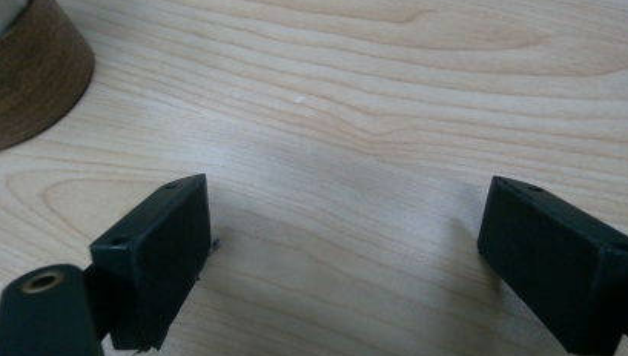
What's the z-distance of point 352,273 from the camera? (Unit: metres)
about 0.098 metres

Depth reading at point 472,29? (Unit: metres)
about 0.147 metres

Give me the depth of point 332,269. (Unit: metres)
about 0.099 metres

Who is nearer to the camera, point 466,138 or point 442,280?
point 442,280

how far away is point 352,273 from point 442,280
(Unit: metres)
about 0.027 metres

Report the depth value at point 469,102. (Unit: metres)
about 0.128 metres

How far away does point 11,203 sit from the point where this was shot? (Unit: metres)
about 0.107 metres

